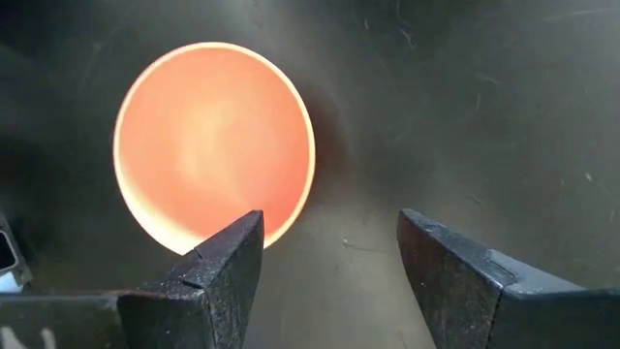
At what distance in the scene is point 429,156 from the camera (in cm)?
25.7

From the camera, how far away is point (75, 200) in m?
0.331

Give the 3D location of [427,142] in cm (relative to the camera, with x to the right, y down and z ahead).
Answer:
(9.6, -2.5, 25.6)

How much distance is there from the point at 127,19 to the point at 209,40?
0.302 feet

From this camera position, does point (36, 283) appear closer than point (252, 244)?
No

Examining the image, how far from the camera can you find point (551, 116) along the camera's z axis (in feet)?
0.778

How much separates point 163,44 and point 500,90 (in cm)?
29.9

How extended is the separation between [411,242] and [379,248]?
0.181m

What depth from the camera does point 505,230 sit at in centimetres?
24.8

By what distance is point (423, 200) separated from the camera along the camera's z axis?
0.852ft

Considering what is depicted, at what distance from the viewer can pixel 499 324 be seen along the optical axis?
61mm

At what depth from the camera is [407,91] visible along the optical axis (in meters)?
0.258

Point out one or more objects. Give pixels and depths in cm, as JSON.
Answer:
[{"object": "red bowl", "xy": [214, 145], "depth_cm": 28.5}]

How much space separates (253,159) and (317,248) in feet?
0.318

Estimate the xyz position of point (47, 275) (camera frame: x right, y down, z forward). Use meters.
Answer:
(-0.288, 0.112, 0.344)

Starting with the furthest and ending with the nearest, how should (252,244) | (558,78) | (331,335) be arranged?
(331,335), (558,78), (252,244)

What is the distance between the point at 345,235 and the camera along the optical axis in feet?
0.901

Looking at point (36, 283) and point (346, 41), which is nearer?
point (346, 41)
